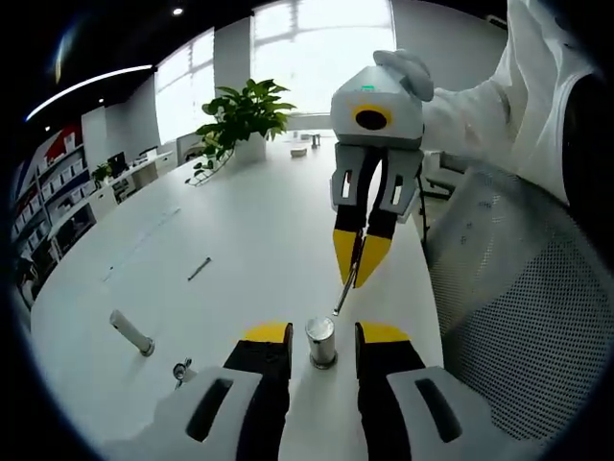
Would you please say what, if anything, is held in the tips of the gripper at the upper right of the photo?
It is holding a thin metal rod or pin in its tips.
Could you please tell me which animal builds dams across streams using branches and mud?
Beavers build dams across streams using branches and mud.
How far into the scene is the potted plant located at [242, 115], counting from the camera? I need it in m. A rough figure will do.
0.64 m.
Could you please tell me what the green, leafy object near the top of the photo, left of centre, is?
It is a leafy green potted plant.
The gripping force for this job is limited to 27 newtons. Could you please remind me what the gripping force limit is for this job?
27 newtons.
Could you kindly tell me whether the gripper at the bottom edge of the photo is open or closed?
It is open.
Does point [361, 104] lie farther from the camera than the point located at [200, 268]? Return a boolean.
False
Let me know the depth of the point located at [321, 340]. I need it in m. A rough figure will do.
0.13 m.
